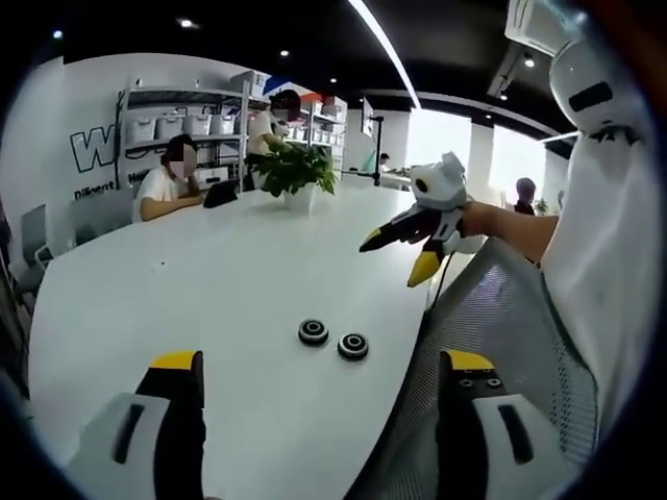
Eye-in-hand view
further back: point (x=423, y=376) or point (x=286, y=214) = point (x=286, y=214)
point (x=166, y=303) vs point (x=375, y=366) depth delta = 2.4 inches
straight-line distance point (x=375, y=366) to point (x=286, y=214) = 29.4 inches
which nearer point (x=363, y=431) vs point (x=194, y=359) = point (x=194, y=359)
